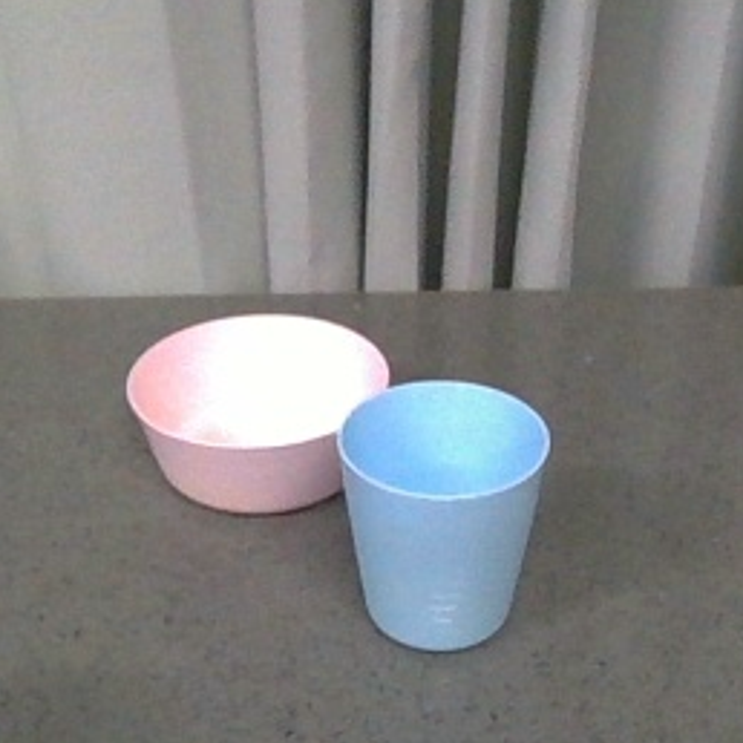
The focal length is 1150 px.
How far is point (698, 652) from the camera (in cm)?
43.8
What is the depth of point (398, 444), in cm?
45.2
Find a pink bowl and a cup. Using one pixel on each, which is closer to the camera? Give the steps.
Pink bowl: at (240, 401), depth ~ 57.7 cm
Cup: at (439, 453), depth ~ 45.5 cm
Comparison: 45.5 < 57.7
Closer to the camera: cup
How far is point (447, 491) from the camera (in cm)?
45.8
